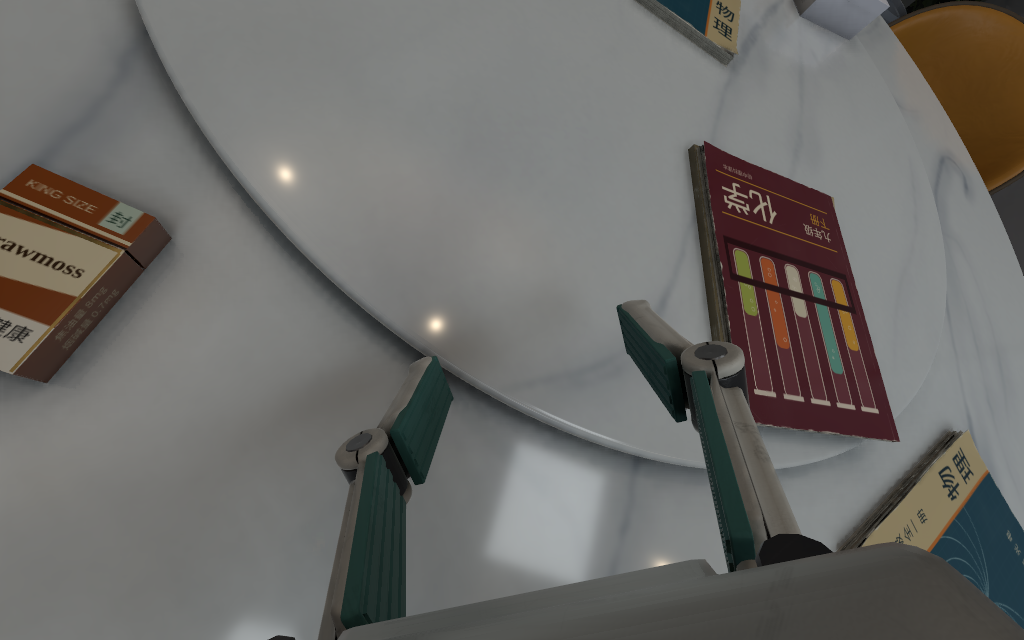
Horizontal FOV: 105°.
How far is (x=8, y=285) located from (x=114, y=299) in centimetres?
3.4

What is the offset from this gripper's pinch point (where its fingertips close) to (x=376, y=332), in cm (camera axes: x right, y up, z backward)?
(-9.3, 1.3, -7.6)

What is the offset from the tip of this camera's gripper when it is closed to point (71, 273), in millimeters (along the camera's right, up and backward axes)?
(-212, 42, -12)

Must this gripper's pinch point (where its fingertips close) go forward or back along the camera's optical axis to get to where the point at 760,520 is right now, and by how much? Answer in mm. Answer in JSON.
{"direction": "back", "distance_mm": 103}

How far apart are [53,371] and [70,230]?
0.067 m

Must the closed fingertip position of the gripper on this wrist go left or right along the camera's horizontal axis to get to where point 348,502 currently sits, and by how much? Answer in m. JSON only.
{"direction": "left", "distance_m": 0.056}

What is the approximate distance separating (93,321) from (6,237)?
1.84 inches

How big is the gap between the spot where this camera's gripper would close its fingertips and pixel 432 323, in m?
0.091

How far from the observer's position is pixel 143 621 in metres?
0.172

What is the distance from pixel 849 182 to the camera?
0.496 m

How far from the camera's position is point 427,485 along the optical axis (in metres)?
0.230

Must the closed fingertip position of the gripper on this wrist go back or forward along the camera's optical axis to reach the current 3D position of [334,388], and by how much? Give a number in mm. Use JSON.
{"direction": "forward", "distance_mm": 58}

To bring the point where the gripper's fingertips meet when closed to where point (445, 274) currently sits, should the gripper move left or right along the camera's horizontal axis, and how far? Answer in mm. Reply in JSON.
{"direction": "left", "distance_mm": 51}

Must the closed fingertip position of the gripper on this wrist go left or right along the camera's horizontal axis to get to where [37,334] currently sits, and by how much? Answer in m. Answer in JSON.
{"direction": "left", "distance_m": 0.214}

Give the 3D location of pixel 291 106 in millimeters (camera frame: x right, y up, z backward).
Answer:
(-139, 134, -250)

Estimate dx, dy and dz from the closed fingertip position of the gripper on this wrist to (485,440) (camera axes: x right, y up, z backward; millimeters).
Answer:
(-25, -55, -80)

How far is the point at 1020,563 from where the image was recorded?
39.5cm

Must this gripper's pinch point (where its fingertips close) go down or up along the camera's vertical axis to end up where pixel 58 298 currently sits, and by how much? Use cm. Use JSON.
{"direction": "up", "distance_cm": 3.1}

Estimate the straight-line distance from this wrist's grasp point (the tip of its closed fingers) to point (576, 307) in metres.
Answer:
0.121

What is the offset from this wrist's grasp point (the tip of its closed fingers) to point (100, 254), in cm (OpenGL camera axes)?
(-20.5, 5.2, -1.9)
